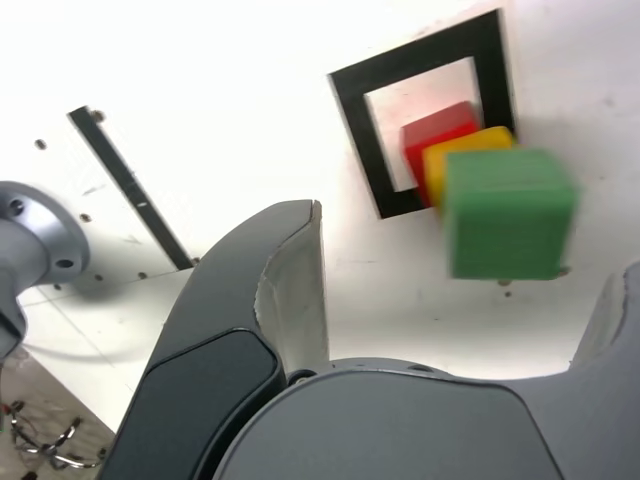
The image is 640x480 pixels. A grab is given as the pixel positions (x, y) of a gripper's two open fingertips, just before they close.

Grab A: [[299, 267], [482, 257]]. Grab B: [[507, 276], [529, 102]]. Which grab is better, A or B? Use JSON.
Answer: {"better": "B", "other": "finger_hits_object"}

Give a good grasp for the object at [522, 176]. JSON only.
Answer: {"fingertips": [[389, 225], [613, 190]]}

